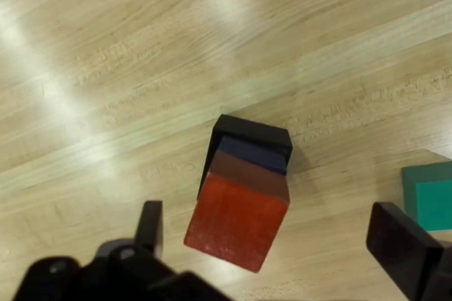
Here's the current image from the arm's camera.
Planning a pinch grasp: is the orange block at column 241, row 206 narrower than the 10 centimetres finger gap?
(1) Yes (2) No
(1)
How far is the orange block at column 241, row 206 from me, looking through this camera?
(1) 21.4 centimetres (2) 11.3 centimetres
(1)
